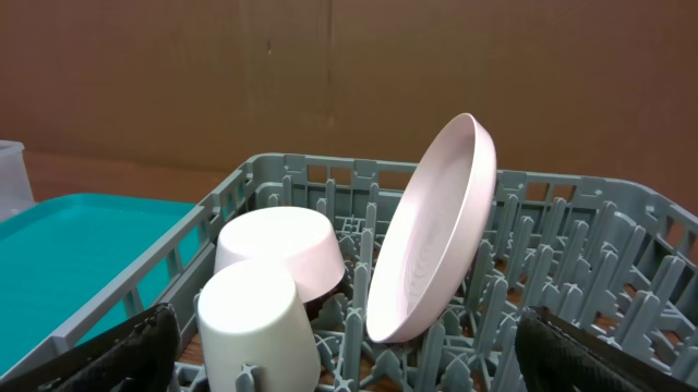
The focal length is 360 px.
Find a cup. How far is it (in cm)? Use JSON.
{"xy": [255, 331], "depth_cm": 19.0}
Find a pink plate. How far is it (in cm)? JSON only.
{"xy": [442, 212], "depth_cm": 31.4}
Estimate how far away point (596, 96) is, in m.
0.504
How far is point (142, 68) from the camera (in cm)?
63.8
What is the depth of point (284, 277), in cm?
22.3
